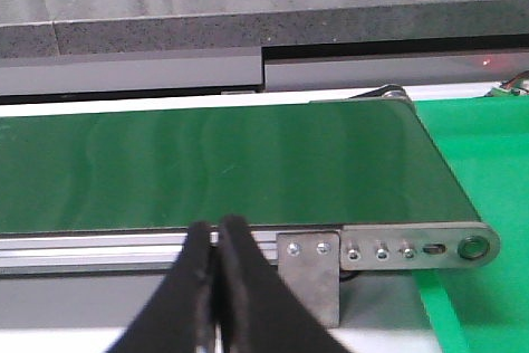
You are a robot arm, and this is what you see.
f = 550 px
**Explaining to a person looking back at the camera: is the green conveyor belt at pixel <501, 316> on their left or right relative to the metal bracket at pixel <308, 255>?**
left

**From the camera's view, which side of the metal bracket at pixel <308, 255>, left or right, is nearer to the gripper?**
left

**Which side of the image centre is crowded by the green conveyor belt at pixel <501, 316>, right or left?**
right

